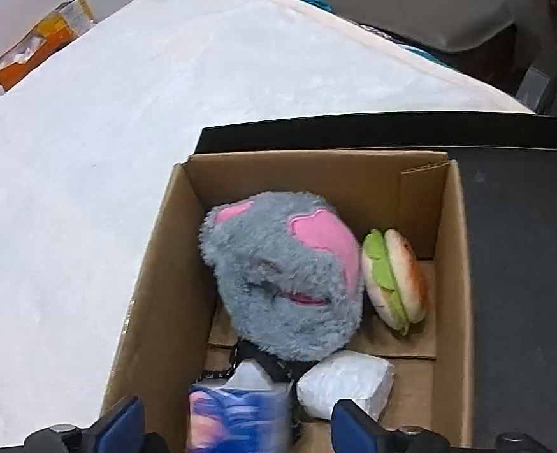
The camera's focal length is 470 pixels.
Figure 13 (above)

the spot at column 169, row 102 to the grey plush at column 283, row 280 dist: 31 centimetres
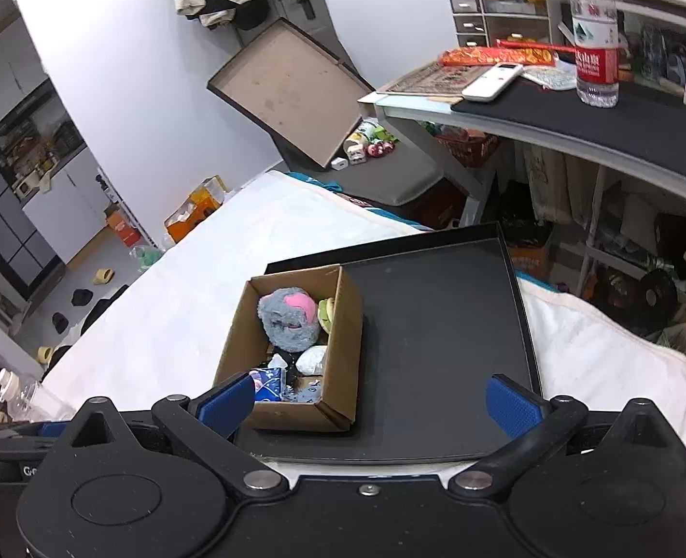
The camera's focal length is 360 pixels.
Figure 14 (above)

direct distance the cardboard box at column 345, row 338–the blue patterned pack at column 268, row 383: 12 centimetres
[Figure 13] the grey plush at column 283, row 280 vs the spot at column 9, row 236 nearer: the grey plush at column 283, row 280
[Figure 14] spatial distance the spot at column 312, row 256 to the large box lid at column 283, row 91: 58 centimetres
